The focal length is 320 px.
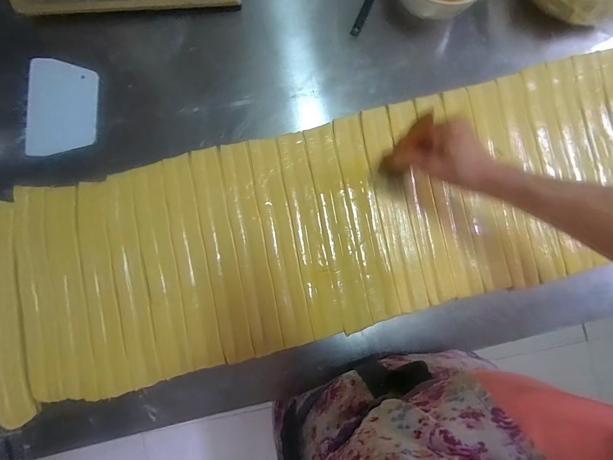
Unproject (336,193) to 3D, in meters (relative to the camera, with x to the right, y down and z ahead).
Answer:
(0.046, -0.057, 0.497)

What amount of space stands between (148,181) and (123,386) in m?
0.30

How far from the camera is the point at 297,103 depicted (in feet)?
1.67

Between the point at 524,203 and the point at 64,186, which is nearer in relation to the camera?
the point at 524,203

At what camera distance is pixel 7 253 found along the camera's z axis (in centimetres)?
46.9

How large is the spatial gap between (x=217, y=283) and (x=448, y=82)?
19.16 inches

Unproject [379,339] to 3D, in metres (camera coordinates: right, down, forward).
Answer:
(0.111, 0.167, 0.486)

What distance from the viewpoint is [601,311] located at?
51.2 cm

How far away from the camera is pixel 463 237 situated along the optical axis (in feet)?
1.64

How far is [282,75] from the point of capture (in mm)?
515

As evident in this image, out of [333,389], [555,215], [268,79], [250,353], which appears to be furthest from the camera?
[268,79]

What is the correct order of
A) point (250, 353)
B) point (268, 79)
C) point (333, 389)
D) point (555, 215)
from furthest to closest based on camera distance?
point (268, 79), point (250, 353), point (333, 389), point (555, 215)

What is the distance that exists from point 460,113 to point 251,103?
1.080ft

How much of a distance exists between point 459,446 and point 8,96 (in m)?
0.89

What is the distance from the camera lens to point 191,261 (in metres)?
0.48

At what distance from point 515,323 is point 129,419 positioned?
0.60 metres

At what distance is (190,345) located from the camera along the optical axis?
1.540 ft

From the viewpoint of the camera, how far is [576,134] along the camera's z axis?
52.7 centimetres

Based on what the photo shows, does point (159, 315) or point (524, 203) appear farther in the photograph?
point (159, 315)

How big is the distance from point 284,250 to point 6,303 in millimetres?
411

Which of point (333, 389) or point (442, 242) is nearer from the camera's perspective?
point (333, 389)

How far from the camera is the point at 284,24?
0.53 meters

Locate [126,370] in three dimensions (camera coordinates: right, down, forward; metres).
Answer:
(-0.261, 0.204, 0.461)
